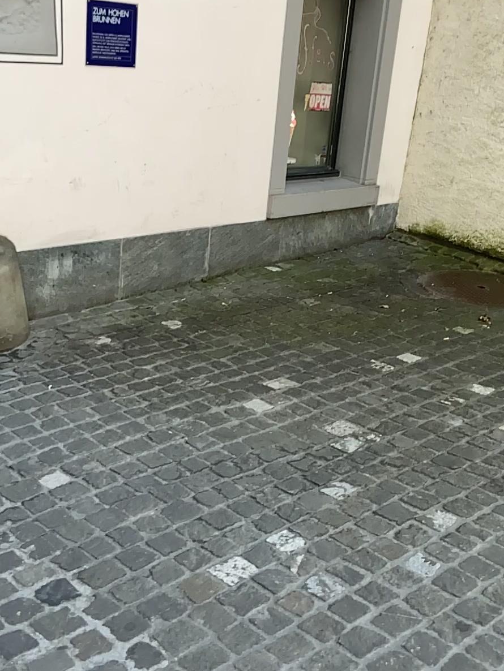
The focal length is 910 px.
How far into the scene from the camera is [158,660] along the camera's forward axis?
2068mm

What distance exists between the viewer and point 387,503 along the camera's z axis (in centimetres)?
275

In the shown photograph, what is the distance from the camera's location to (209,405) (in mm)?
3431

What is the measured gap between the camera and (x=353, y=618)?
2.22 m

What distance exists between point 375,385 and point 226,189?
5.66 ft

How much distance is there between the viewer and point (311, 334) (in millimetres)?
4262

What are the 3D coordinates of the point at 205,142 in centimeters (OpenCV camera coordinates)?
(-24, -101, 474)

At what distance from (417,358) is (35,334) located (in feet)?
5.63

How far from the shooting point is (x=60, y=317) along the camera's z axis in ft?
14.2

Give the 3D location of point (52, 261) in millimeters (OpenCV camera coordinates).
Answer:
(-938, -348, 4309)

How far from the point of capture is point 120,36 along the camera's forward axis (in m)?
4.08

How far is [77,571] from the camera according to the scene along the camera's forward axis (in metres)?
2.39

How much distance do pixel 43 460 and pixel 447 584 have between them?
1.36 meters

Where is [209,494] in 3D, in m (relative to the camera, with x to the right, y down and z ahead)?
(-0.13, 0.49, 2.78)

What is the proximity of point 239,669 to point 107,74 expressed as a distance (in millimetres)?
2941

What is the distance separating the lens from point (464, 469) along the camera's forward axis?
298 cm
